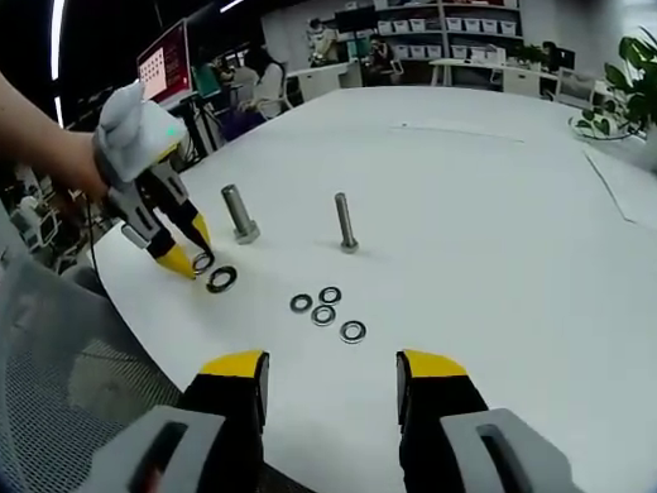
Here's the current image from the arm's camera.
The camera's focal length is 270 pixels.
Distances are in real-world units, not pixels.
What is the Euclidean distance between the spot at (373, 105) and the spot at (279, 95)?
186.7 centimeters
I'd like the distance from the camera to the spot at (129, 321).
23.8 centimeters
At which pixel can you see a bolt, and how far away, in centimetres? Write 'null' for anything that's not in the picture.
(239, 213), 28.7 centimeters
